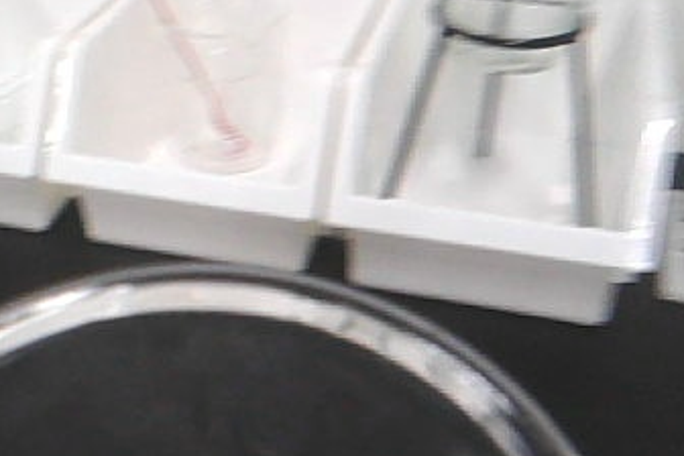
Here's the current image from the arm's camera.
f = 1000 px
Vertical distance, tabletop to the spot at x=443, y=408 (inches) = 10.5
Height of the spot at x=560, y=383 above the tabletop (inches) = 0.0
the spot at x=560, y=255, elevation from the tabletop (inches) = 2.1
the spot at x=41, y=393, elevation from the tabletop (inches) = 10.3
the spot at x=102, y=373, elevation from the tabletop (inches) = 10.3
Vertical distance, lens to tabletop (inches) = 13.2
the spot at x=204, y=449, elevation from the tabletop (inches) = 9.9
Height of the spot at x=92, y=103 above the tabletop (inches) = 2.6
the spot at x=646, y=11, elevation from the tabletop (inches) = 4.0
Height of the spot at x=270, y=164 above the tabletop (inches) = 0.0
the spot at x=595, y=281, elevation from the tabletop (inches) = 1.2
